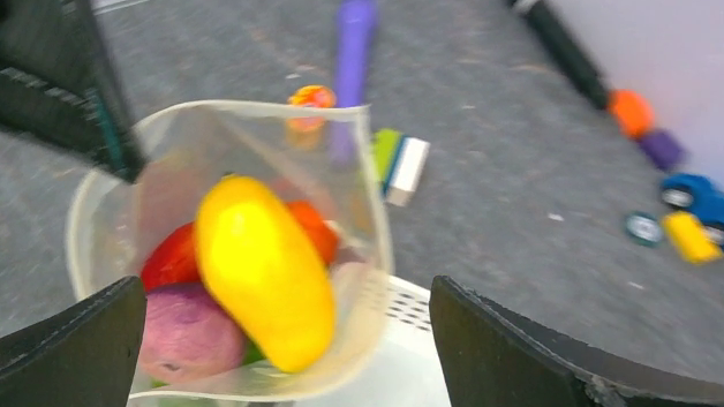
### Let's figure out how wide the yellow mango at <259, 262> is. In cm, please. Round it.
About 6 centimetres

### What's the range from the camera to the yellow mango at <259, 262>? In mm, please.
About 260 millimetres

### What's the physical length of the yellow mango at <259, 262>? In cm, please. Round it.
About 11 centimetres

